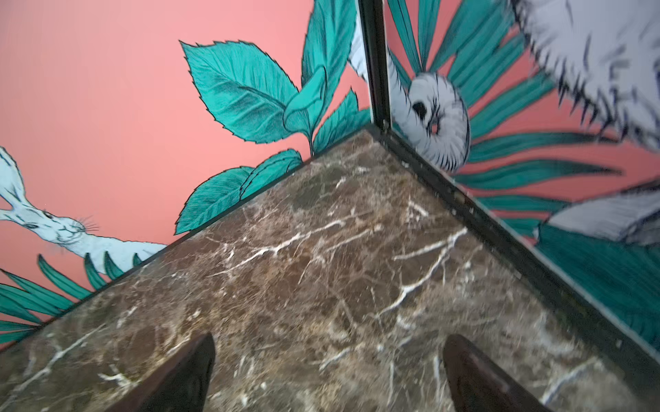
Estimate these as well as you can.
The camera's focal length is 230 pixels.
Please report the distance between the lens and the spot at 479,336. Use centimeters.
Around 27.7 centimeters.
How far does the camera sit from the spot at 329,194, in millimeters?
Around 454 millimeters.
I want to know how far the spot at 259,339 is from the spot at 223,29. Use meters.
Around 0.438 meters.
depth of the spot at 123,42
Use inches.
Around 12.2 inches.
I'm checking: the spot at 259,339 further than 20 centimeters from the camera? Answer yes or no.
Yes.
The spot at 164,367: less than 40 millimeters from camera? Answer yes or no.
No.
